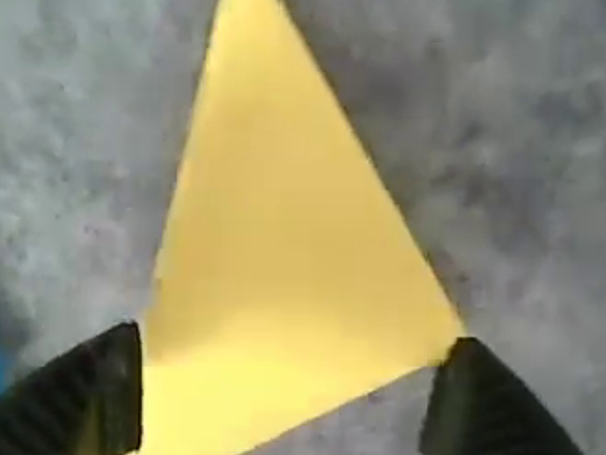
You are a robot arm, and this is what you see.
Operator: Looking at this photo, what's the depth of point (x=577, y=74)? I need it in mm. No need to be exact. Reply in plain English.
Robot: About 119 millimeters.
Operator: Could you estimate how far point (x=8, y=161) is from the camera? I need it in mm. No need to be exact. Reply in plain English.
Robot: 116 millimeters.
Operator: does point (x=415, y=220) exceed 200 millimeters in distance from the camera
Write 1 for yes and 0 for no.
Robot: 0
